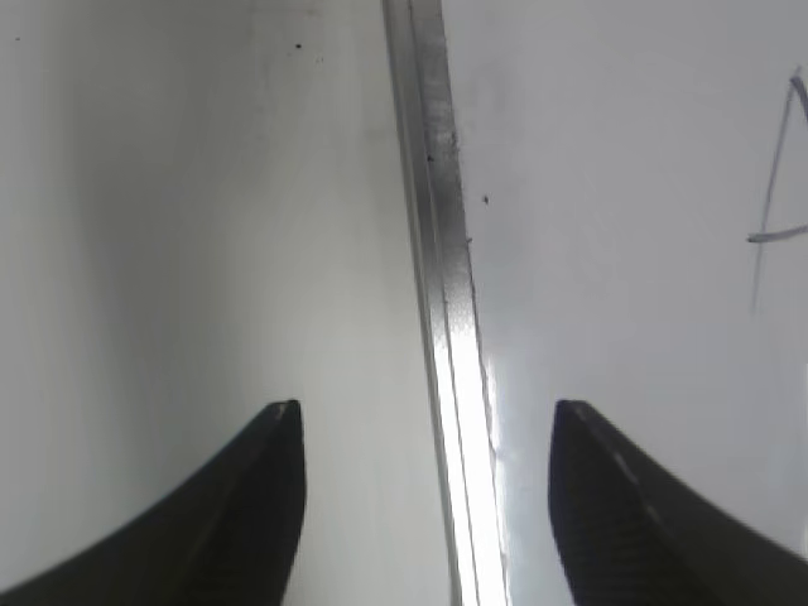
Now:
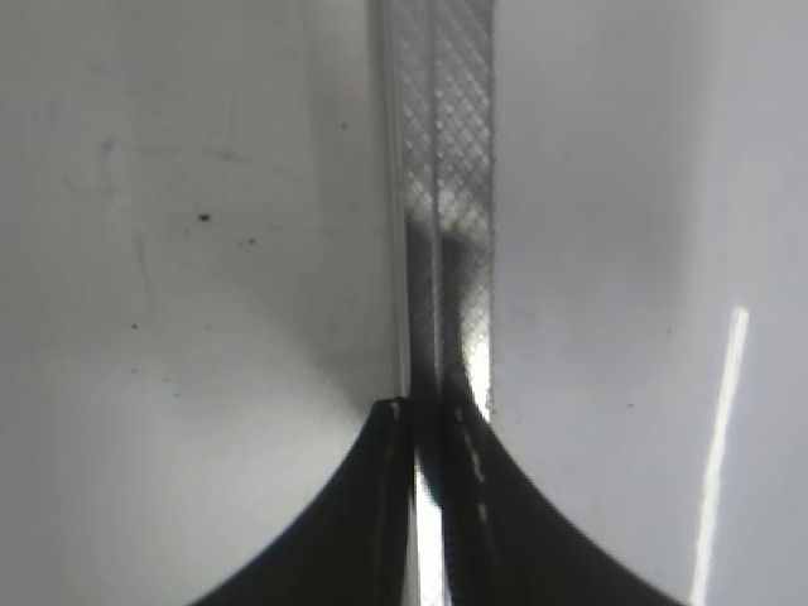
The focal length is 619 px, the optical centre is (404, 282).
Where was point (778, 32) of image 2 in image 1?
out of view
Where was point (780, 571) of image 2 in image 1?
[687, 295]
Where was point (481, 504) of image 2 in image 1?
on the gripper
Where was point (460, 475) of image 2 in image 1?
on the gripper
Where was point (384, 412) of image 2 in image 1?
on the gripper
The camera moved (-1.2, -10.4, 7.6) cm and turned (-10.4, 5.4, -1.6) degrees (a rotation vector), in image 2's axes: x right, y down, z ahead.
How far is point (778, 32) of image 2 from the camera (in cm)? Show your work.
In image 1: out of view, so can't triangulate
Estimated depth ≈ 11.0 cm
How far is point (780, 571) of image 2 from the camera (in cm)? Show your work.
In image 1: (687, 295)
Lens distortion: small
With the camera's turn undone = (687, 295) rotated by (10.4, -5.4, 1.6) degrees = (623, 190)
Shift in y = 190 - 571 = -381 px
Pixels from centre = 190 - 282 = -92 px
Depth = (focal length × move down - pixels from centre × move ahead) / shift = (619 × (-10.4) - (-92) × 7.6) / (-381) = (-6437.6 - (-699.2)) / (-381) = -5738.4 / (-381) = 15.1 cm
